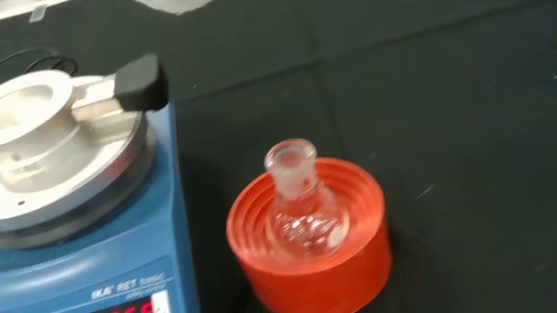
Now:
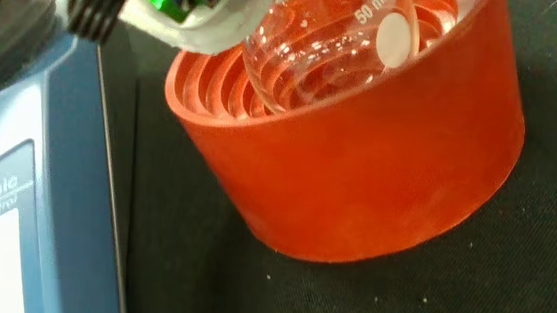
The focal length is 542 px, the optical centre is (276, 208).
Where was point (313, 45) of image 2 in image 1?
[301, 225]
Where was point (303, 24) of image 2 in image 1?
[298, 216]
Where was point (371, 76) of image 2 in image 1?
[324, 246]
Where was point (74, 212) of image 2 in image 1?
[188, 291]
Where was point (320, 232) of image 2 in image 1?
[292, 309]
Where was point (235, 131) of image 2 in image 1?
[265, 271]
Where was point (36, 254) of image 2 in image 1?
out of view
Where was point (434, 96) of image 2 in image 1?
[347, 271]
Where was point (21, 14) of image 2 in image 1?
[145, 157]
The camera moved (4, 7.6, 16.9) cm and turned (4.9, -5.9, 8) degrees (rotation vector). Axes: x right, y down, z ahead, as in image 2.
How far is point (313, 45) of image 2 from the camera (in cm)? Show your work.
Same point in image 1: (301, 225)
Lens distortion: small
Corrected for the turn = (301, 225) rotated by (-4.9, 5.9, -8) degrees = (363, 264)
Shift in y = 264 - 45 = 219 px
Pixels from centre = 264 - 208 = 56 px
Depth = (focal length × move down - pixels from centre × move ahead) / shift = (542 × 7.6 - 56 × 16.9) / 219 = (4119.2 - 946.4) / 219 = 3172.8 / 219 = 14.5 cm
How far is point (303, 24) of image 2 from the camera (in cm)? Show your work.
Same point in image 1: (298, 216)
Lens distortion: small
Corrected for the turn = (298, 216) rotated by (-4.9, 5.9, -8) degrees = (359, 256)
Shift in y = 256 - 24 = 232 px
Pixels from centre = 256 - 208 = 48 px
Depth = (focal length × move down - pixels from centre × move ahead) / shift = (542 × 7.6 - 48 × 16.9) / 232 = (4119.2 - 811.2) / 232 = 3308 / 232 = 14.3 cm
